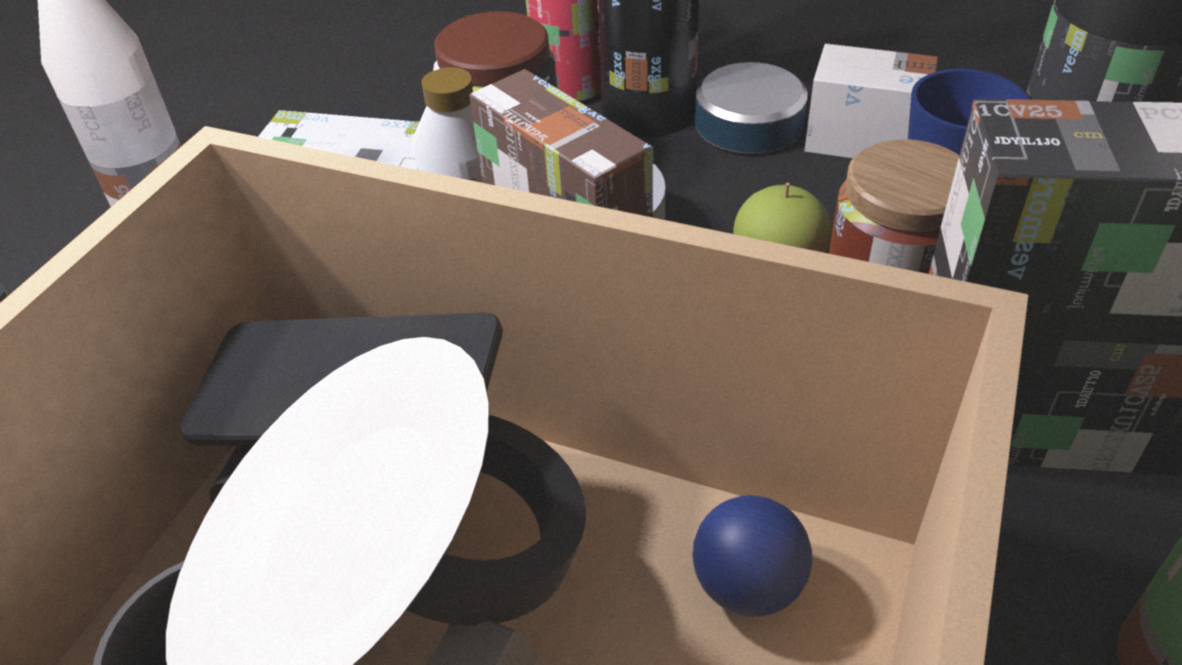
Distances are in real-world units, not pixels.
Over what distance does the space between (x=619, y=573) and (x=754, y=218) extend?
0.248 meters

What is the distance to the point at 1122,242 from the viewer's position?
0.431 m

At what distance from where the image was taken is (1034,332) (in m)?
0.473

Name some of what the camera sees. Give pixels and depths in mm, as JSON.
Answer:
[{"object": "can", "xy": [750, 108], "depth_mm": 745}, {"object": "plate", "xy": [335, 513], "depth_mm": 411}]

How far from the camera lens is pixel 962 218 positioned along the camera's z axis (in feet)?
1.533

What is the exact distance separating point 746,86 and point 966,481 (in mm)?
496

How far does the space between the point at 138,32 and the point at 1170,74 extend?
0.865m

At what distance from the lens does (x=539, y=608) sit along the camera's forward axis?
49.2 cm

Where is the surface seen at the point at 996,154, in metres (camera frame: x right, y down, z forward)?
(0.173, -0.076, 0.424)

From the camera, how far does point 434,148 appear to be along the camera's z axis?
0.609 meters

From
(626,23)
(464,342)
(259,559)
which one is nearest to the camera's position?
(259,559)

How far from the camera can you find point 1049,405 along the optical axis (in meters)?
0.507

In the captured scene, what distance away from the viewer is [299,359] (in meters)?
0.488

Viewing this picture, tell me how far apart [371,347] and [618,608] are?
0.580ft

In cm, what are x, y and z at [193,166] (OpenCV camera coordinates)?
(-19.7, -8.2, 49.1)

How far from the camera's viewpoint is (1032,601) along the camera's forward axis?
1.595ft

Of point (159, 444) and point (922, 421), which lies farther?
point (159, 444)
